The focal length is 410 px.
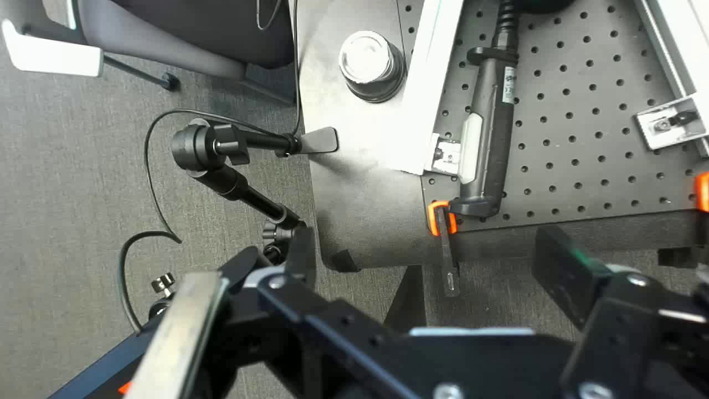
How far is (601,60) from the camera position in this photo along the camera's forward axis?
1.407 feet

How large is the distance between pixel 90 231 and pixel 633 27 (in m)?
1.762

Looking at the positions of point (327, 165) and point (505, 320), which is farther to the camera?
point (505, 320)

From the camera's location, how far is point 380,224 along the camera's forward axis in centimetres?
51.4

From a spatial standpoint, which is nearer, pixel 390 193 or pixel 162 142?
pixel 390 193

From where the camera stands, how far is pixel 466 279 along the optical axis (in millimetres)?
1217

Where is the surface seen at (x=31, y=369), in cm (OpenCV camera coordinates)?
(-135.7, 70.1, 169.6)

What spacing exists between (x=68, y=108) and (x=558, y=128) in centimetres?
174.2

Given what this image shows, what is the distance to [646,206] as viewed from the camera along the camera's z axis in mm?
429

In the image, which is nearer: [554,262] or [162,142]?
[554,262]

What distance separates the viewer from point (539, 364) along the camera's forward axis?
0.086 metres

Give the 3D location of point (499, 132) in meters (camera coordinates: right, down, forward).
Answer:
(0.152, -0.073, 0.433)

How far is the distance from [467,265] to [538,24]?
872 mm

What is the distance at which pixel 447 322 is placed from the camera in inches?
48.60

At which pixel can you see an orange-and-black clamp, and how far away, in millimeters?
(446, 244), 472 millimeters

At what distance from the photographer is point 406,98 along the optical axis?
1.533 ft

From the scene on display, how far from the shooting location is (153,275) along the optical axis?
1.510 meters

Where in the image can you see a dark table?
[371, 211]

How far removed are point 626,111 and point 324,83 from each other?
0.341 meters

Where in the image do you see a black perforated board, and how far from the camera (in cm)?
[586,138], 43.9 cm
